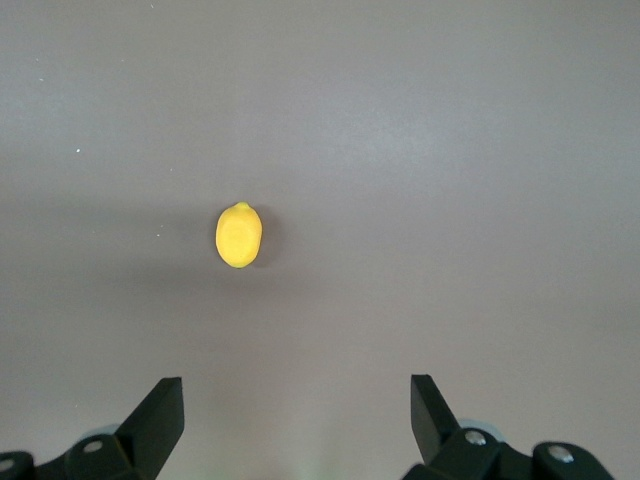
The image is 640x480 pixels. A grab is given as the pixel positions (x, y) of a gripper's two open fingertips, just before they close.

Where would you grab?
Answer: [[212, 231], [269, 236]]

